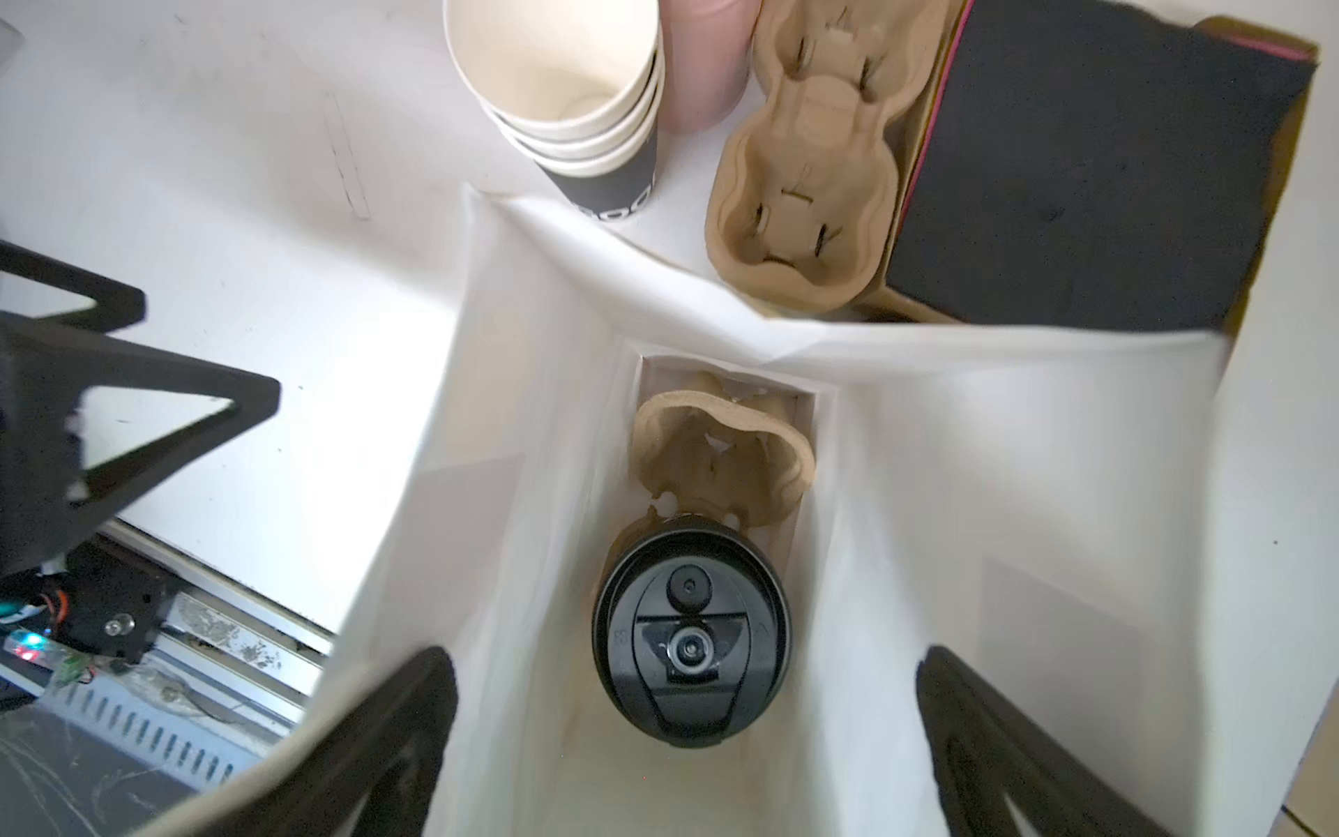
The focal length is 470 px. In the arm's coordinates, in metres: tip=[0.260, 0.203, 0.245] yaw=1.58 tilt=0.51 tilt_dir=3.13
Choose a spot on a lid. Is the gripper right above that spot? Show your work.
Lid: pixel (692, 637)
Where the gripper would land: (680, 566)
Offset right in the picture ≈ 0.005 m
Offset up in the picture ≈ -0.024 m
Picture right, in the arm's axes = (cos(yaw), sin(yaw)) = (cos(1.58), sin(1.58)) = (-0.009, 1.000)
Picture up, in the arm's axes = (-sin(yaw), cos(yaw)) = (-1.000, -0.009)
Move = offset right × picture right + offset up × picture up = 0.005 × (-0.009, 1.000) + (-0.024) × (-1.000, -0.009) = (0.024, 0.005) m
Goal = tip + move = (0.260, 0.203) + (0.024, 0.005) = (0.284, 0.208) m
Distance to move = √(0.024² + 0.005²) = 0.025 m
Lined up (within 0.02 m)? 0.025 ≥ 0.02, so no
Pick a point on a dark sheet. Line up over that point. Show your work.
Dark sheet: pixel (1086, 166)
Where the gripper would land: (680, 566)
Offset right in the picture ≈ 0.245 m
Offset up in the picture ≈ 0.200 m
Picture right, in the arm's axes = (cos(yaw), sin(yaw)) = (cos(1.58), sin(1.58)) = (-0.009, 1.000)
Picture up, in the arm's axes = (-sin(yaw), cos(yaw)) = (-1.000, -0.009)
Move = offset right × picture right + offset up × picture up = 0.245 × (-0.009, 1.000) + 0.200 × (-1.000, -0.009) = (-0.202, 0.243) m
Goal = tip + move = (0.260, 0.203) + (-0.202, 0.243) = (0.058, 0.446) m
Distance to move = √((-0.202)² + 0.243²) = 0.316 m
Lined up already (within 0.02 m)? 0.316 ≥ 0.02, so no
